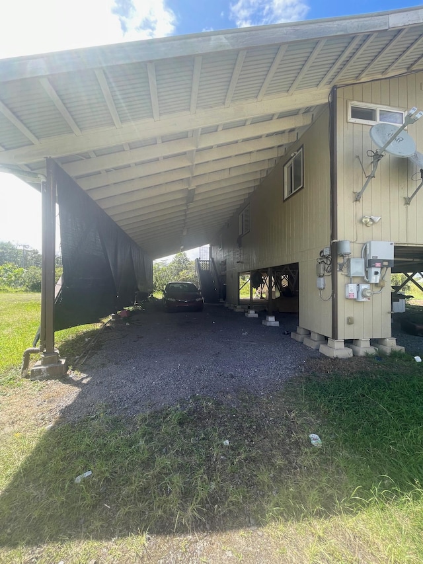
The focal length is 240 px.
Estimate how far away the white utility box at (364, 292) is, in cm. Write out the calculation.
Edges: (363, 283), (363, 301)
Physical span ≈ 31.3 cm
Apparent span = 301 - 283 = 18 px
Distance = focal length · physical span / apparent span = 240 · 31.3 / 18 = 417.3 cm
